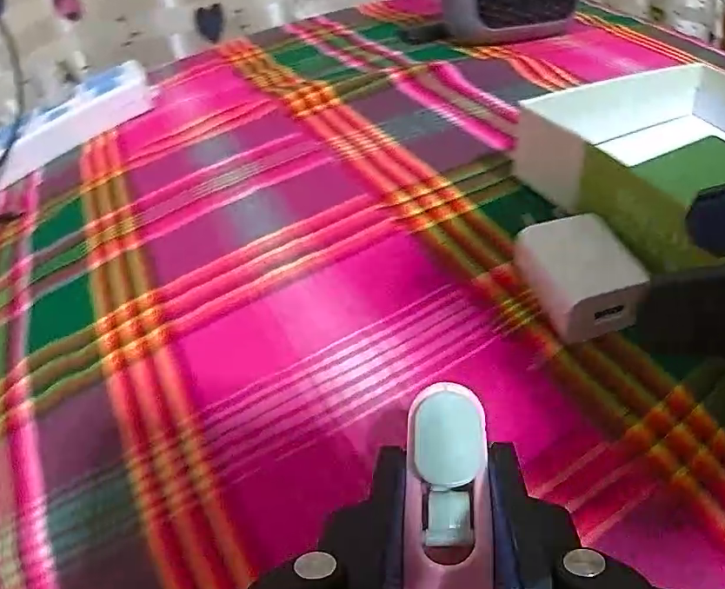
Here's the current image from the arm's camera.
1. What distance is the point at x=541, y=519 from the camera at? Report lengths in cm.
8.6
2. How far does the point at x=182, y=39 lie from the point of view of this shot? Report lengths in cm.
52.1
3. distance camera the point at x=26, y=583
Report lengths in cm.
12.4
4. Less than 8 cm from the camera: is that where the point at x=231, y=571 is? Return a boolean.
false
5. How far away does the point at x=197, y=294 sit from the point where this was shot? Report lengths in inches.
7.9
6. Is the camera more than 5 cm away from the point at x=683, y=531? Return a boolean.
true
